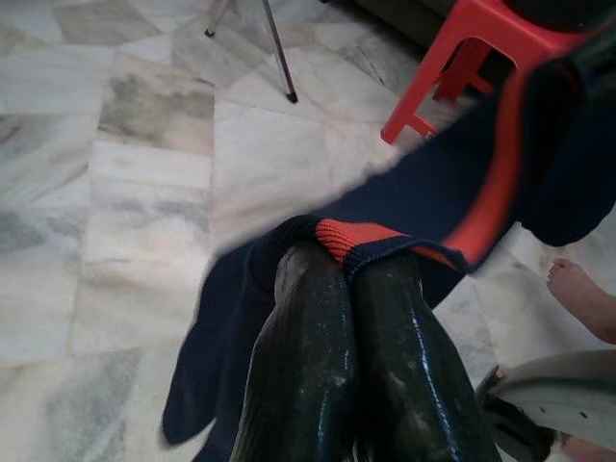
### quick q: point (527, 424) under 200 millimeters from the cam? (Y/N)
N

### Depth-wise, how much farther is point (349, 63) than point (110, 216)? Measure in millimetres. Roughly is fine.
427 millimeters

### checking depth order, point (557, 256) or point (339, 288) nearer the camera?
point (339, 288)

### As seen in the photo, which lies farther from the camera: point (393, 318) or point (182, 138)?
point (182, 138)

### Find the distance between point (110, 216) and point (339, 288). Measure in millimetres. Roughly is fine.
961 millimeters

### Between point (393, 318) and point (527, 424), how far is it? Measure in millimetres. Roughly is fine.
469 millimeters

### In three-dimensional space, how far apart are point (349, 63) and point (182, 138)? Measure in millimetres. Roughly is fine.
646 millimeters

